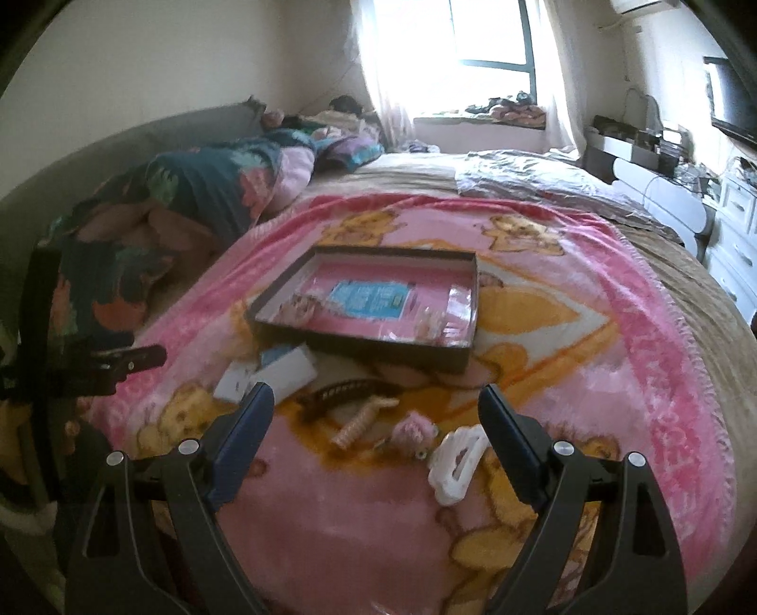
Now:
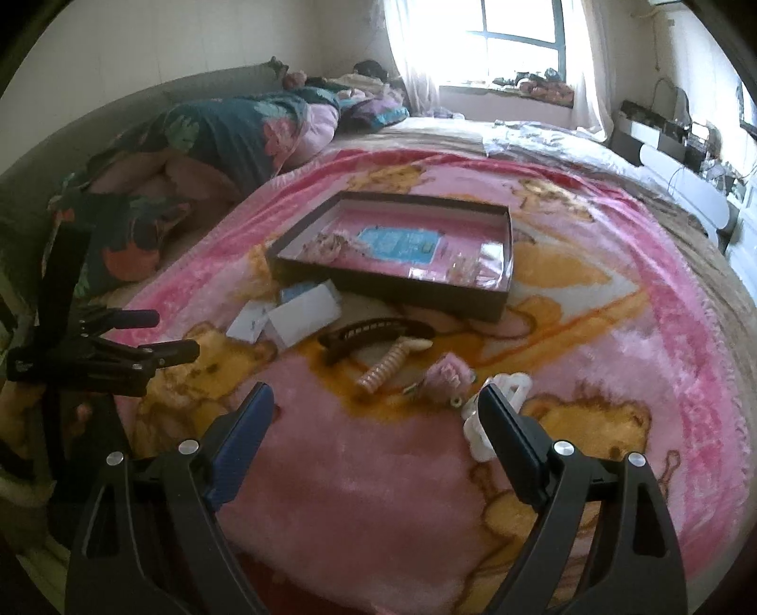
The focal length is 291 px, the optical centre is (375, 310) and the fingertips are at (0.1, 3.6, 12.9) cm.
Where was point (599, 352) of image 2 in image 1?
[564, 392]
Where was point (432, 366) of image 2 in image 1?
[397, 424]
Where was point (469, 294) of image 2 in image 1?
[435, 351]
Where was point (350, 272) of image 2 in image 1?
[323, 335]
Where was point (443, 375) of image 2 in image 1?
[406, 433]
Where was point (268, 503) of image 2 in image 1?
[261, 544]
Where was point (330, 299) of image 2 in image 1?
[306, 361]
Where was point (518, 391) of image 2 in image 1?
[479, 441]
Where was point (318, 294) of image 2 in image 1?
[294, 357]
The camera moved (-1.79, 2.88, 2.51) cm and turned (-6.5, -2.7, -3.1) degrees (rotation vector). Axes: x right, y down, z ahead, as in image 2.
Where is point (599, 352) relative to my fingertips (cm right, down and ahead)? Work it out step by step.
In image 1: (564, 392)
Lens distortion: too large to triangulate
Depth by eye: about 23.5 cm
Right of the camera: about 23.3 cm
Down from the camera: about 4.3 cm
Offset = (right, down, depth) - fingertips = (23.3, 4.3, 23.5) - (0.1, 3.6, 12.9) = (23.2, 0.7, 10.6) cm
Is that point where the fingertips would close? no
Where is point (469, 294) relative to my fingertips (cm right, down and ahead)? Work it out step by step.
In image 1: (435, 351)
Lens distortion: too large to triangulate
Depth by eye: about 27.7 cm
Right of the camera: about 9.3 cm
Down from the camera: about -1.6 cm
Offset = (right, down, depth) - fingertips = (9.3, -1.6, 27.7) - (0.1, 3.6, 12.9) = (9.2, -5.2, 14.8) cm
Is that point where the fingertips would close? no
